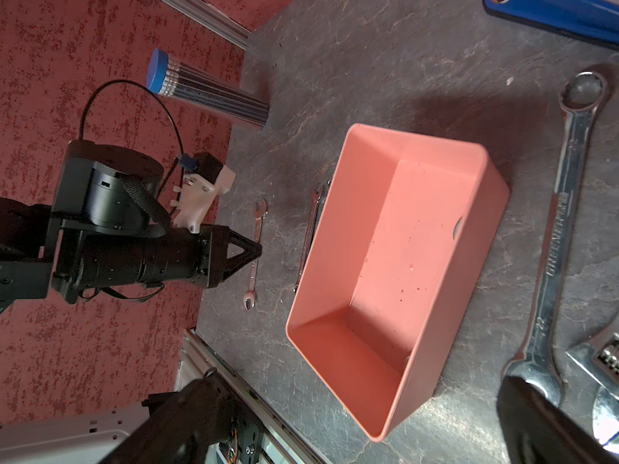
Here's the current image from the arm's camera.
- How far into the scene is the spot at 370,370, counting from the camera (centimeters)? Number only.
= 32.2
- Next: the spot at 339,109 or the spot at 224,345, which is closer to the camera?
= spot at 339,109
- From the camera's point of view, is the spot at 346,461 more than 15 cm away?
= yes
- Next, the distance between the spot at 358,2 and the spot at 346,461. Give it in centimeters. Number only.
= 60.2
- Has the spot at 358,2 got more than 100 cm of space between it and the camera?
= no
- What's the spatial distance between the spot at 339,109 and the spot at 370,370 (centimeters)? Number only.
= 34.6
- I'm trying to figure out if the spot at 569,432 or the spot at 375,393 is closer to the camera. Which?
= spot at 569,432
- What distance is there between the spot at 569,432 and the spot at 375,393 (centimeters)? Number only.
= 24.4
